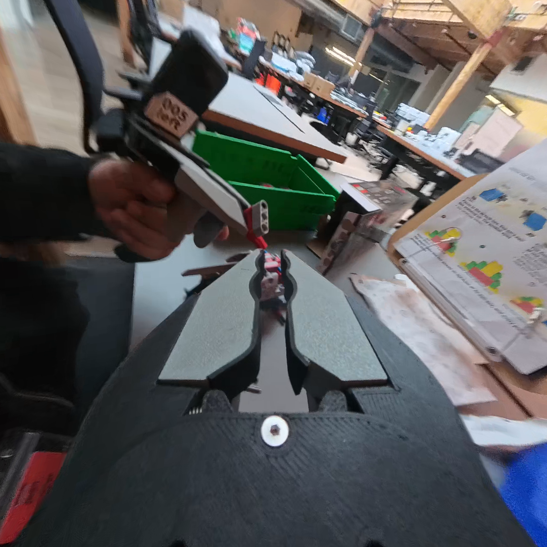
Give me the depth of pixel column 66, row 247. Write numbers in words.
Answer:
one hundred eight centimetres
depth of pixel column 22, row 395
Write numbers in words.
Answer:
twenty centimetres
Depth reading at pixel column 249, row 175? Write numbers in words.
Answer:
sixty centimetres
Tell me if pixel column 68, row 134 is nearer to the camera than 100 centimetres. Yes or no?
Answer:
no
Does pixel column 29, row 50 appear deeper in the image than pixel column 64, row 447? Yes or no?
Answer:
yes
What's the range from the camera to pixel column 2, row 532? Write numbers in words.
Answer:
seventeen centimetres
